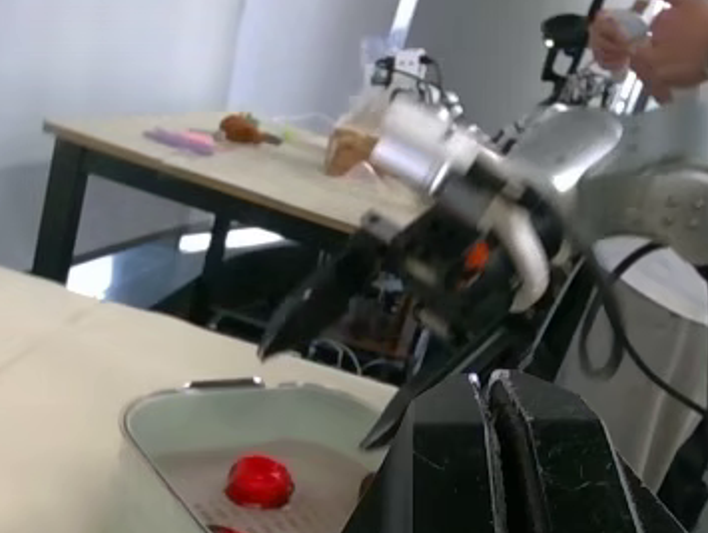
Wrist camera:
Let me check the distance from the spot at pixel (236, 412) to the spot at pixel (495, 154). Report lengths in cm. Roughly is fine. About 20cm
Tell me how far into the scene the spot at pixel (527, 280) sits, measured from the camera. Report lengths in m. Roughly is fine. About 0.32m
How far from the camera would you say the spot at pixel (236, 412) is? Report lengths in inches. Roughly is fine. About 17in
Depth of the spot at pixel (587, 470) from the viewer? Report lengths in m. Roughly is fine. About 0.07m
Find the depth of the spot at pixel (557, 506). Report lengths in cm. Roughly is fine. About 6cm
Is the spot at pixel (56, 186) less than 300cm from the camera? Yep
